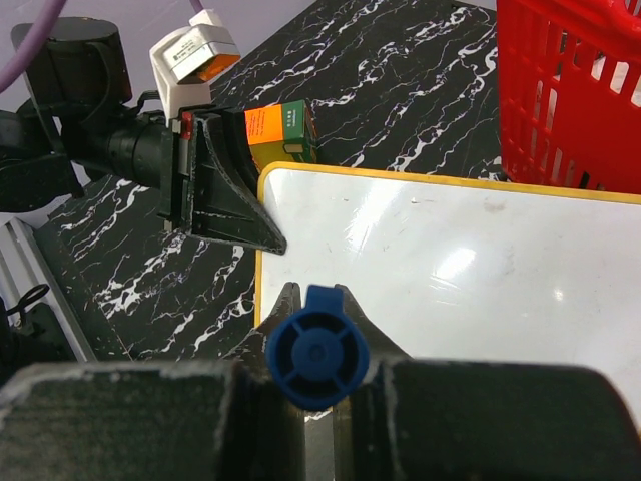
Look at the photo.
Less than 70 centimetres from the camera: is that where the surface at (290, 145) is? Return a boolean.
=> true
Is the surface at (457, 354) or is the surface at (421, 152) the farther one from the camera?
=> the surface at (421, 152)
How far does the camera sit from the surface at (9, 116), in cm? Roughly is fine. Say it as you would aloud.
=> thirty centimetres
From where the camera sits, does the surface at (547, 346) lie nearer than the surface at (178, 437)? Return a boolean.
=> false
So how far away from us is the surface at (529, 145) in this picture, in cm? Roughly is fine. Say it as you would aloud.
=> thirty-five centimetres
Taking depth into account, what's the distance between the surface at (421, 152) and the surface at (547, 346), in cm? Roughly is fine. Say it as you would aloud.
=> thirty centimetres
